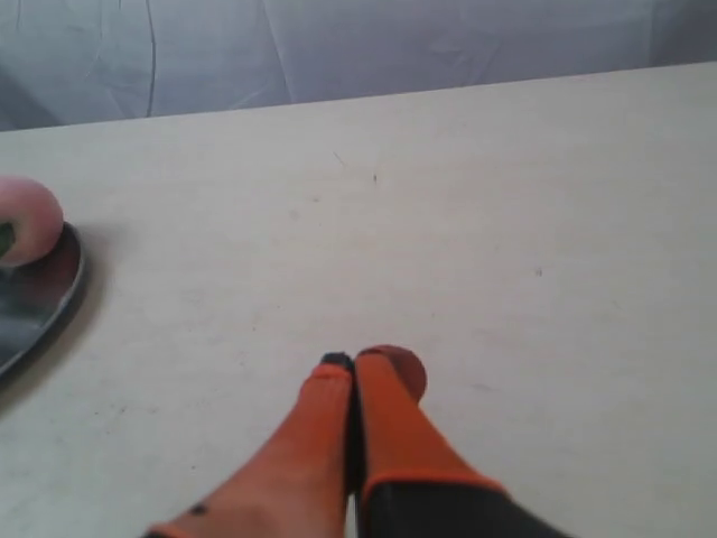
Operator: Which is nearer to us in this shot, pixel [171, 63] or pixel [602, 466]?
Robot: Pixel [602, 466] is nearer.
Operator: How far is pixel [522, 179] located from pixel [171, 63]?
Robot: Roughly 0.566m in a straight line.
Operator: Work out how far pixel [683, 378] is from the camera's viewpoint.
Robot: It's about 0.300m away.
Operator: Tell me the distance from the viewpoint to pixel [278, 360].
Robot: Approximately 0.355m.
